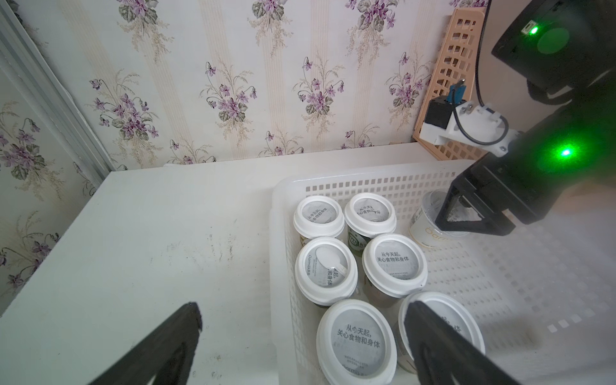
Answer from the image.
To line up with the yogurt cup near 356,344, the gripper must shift right.
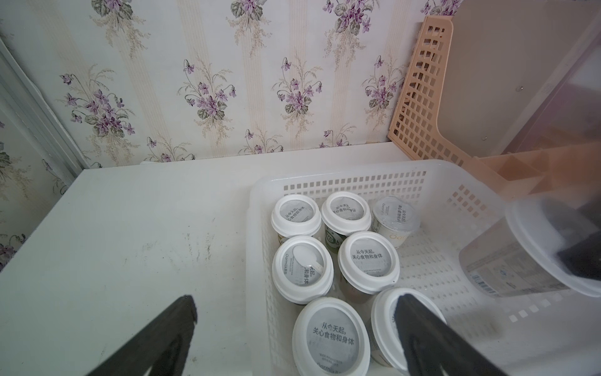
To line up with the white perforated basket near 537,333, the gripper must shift right.
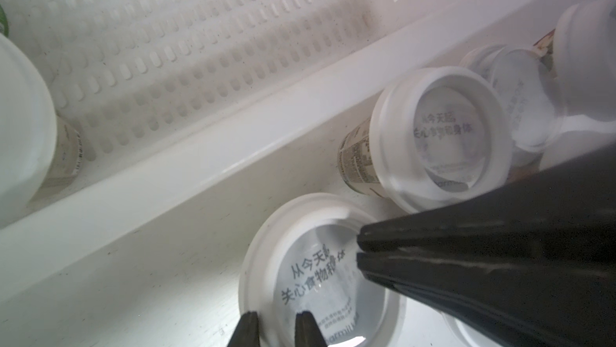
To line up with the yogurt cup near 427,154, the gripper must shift right.
